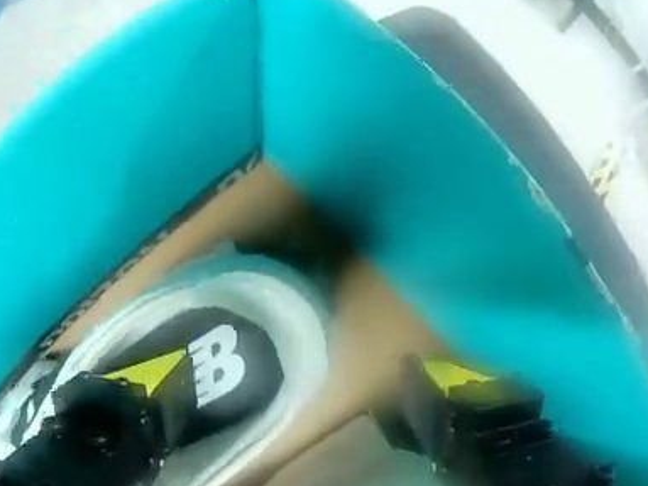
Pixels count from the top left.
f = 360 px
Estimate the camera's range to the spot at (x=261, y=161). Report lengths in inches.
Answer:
around 8.5 inches
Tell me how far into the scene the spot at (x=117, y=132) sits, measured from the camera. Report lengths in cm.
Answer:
around 9.5 centimetres
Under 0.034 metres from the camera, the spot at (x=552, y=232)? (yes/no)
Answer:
no
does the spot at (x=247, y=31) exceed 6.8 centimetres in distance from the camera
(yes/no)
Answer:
yes
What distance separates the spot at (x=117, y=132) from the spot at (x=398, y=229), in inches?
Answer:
around 4.7 inches
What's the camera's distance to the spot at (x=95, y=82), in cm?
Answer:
around 7.1 centimetres
